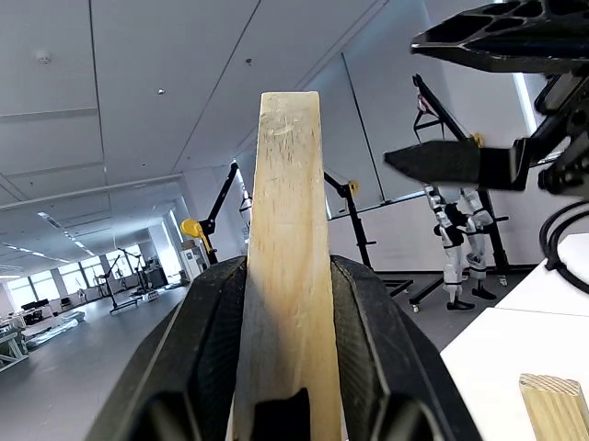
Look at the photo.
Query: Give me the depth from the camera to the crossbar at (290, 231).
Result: 9.4 cm
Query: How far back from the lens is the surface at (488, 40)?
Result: 11.4 cm
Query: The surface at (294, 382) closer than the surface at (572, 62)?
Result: Yes
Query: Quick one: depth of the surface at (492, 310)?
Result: 66.0 cm
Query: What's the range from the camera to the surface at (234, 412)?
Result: 7.0 cm
